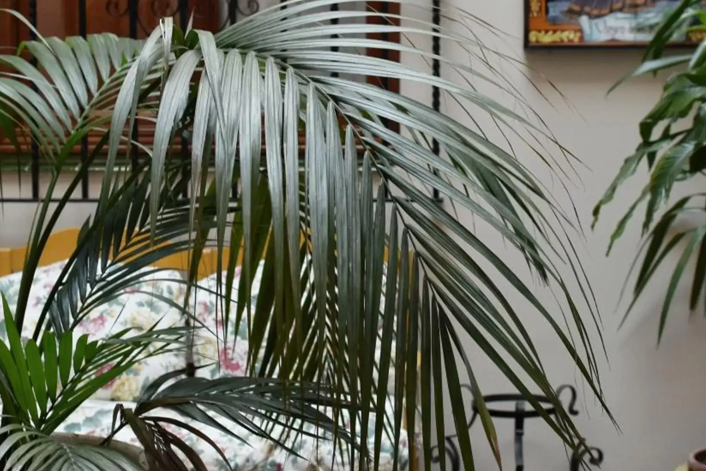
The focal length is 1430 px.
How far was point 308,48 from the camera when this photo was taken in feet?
7.14

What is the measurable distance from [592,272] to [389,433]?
142 cm

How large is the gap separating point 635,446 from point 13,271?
1.82 metres

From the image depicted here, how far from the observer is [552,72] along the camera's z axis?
13.1 feet

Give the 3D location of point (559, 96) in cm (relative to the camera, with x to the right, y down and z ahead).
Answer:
(59, -39, 402)

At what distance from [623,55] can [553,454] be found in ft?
3.78

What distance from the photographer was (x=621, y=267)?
404 centimetres

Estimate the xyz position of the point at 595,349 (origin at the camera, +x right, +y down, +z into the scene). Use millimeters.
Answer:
(694, 327, 4079)

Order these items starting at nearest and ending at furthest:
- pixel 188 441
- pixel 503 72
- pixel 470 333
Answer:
pixel 470 333
pixel 188 441
pixel 503 72

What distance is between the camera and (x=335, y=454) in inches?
139

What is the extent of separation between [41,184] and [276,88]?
234 centimetres

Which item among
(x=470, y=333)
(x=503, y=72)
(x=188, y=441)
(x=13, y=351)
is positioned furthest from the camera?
(x=503, y=72)

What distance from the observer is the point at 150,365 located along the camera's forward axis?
369 cm

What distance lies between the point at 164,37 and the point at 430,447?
709 millimetres

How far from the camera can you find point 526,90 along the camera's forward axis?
3995 mm

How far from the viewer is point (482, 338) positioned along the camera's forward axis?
76.9 inches

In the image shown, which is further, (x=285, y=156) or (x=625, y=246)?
(x=625, y=246)

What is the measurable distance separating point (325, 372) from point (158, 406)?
0.27m

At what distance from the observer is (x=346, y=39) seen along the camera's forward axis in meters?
2.51

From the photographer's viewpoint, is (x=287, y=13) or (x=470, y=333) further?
(x=287, y=13)

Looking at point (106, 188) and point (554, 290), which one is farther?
point (554, 290)

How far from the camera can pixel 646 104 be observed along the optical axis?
4.01 meters

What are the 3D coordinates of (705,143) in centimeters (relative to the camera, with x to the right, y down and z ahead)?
(85, -22, 343)
